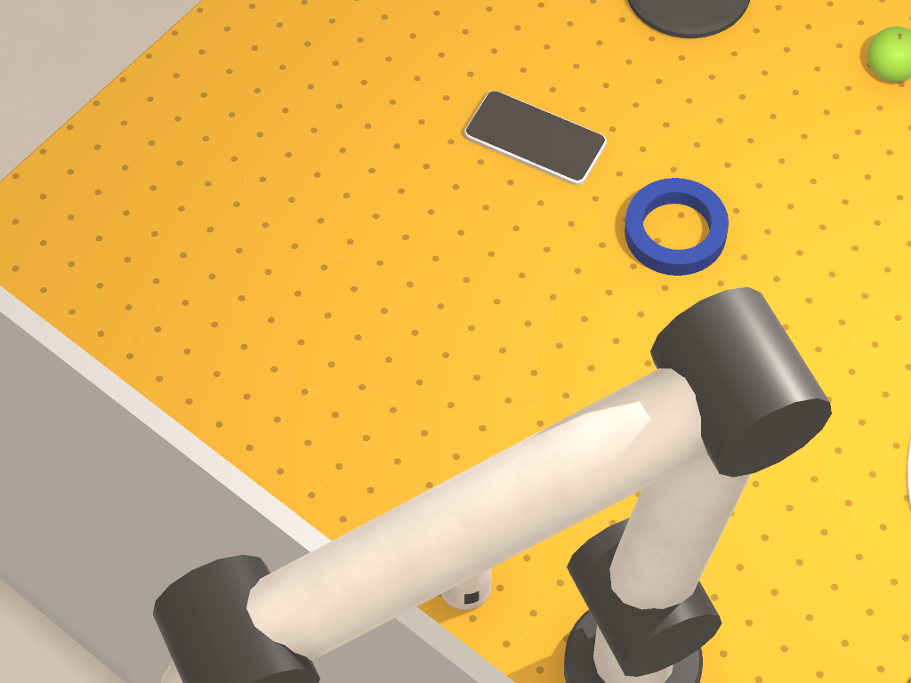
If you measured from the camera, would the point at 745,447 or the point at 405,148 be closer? point at 745,447
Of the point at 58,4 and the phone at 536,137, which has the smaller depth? phone at 536,137
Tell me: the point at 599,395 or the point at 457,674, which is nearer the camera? point at 457,674
